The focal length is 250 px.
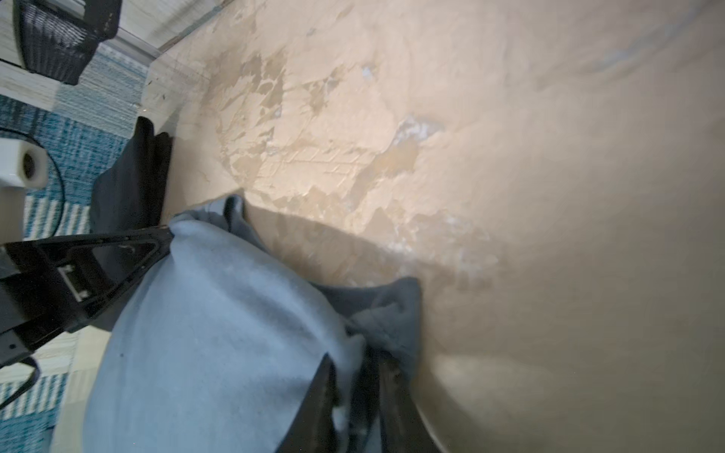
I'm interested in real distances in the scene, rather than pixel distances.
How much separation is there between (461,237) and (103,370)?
0.281 m

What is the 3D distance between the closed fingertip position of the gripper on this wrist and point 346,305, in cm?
2.7

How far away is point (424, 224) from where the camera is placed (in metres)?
0.102

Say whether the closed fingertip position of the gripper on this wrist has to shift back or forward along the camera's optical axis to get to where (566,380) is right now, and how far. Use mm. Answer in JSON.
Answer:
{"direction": "back", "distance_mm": 24}

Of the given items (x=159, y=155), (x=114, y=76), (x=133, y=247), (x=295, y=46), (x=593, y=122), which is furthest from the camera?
(x=114, y=76)

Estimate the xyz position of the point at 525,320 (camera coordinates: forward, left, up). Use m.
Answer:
(0.078, -0.052, -0.028)

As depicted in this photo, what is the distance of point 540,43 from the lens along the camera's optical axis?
88 mm

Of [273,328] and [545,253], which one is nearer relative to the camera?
[545,253]

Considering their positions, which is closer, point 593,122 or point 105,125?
point 593,122

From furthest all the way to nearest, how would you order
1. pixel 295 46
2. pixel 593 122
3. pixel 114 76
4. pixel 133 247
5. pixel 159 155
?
pixel 114 76, pixel 159 155, pixel 133 247, pixel 295 46, pixel 593 122

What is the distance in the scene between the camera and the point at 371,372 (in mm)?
94

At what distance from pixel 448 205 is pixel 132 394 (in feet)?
0.738

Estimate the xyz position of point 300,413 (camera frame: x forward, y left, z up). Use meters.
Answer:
(0.065, 0.015, -0.046)

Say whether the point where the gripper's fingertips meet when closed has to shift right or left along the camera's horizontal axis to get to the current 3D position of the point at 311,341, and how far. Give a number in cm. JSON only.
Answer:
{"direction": "left", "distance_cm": 1.8}

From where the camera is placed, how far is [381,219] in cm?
11.5

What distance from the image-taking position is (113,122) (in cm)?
50.3

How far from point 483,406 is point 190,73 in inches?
16.26

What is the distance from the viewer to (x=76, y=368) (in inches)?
17.31

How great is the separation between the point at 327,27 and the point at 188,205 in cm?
20.0

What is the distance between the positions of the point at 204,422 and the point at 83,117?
623 mm

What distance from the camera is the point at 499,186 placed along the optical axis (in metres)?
0.088

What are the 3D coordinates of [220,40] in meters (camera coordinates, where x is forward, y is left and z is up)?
(0.271, 0.148, 0.184)

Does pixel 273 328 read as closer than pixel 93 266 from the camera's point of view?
Yes

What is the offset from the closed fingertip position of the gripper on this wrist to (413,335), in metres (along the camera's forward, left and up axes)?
(0.001, -0.022, 0.011)

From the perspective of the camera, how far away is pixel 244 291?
13.0 centimetres

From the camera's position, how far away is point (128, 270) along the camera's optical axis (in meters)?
0.221

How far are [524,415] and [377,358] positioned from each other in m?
0.047
